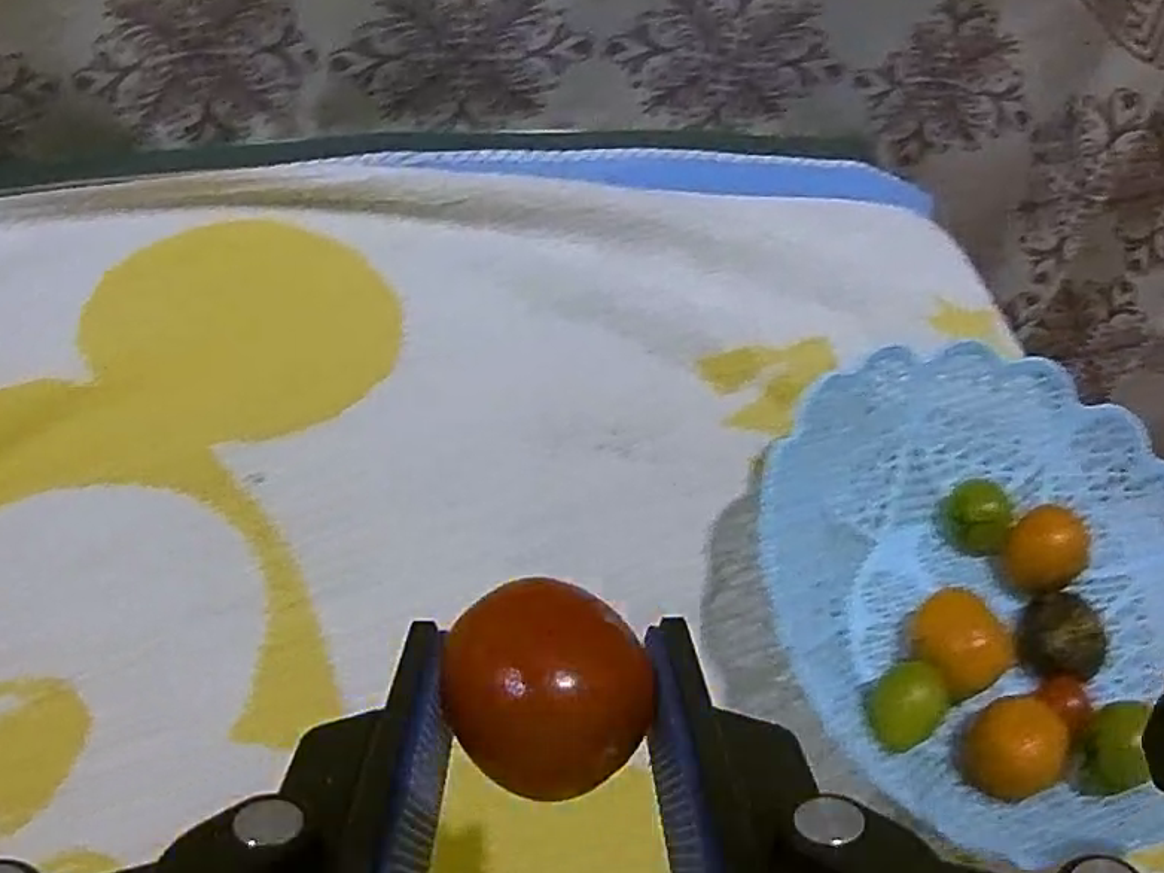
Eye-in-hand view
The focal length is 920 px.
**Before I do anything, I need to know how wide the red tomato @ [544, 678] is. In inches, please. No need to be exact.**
1 inch

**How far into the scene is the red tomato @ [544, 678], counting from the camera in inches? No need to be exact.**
4 inches

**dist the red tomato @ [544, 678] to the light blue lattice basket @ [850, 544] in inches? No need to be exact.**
11 inches

